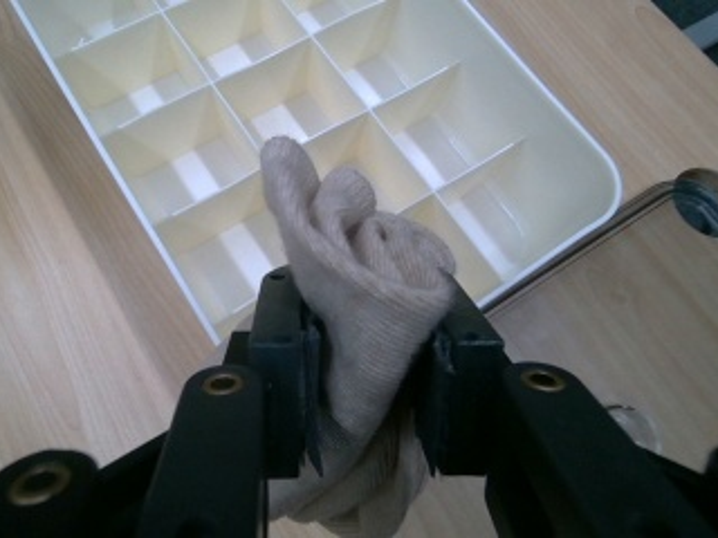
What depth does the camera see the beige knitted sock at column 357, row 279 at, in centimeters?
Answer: Estimated at 7.9 cm.
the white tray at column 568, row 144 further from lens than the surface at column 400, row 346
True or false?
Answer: true
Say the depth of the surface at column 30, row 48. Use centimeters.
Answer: Roughly 30.1 cm from the viewpoint.
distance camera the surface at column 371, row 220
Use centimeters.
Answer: About 9.2 cm from the camera.
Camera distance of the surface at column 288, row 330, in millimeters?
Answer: Close to 76 mm.
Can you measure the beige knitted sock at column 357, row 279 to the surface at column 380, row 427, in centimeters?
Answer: ~3.0 cm
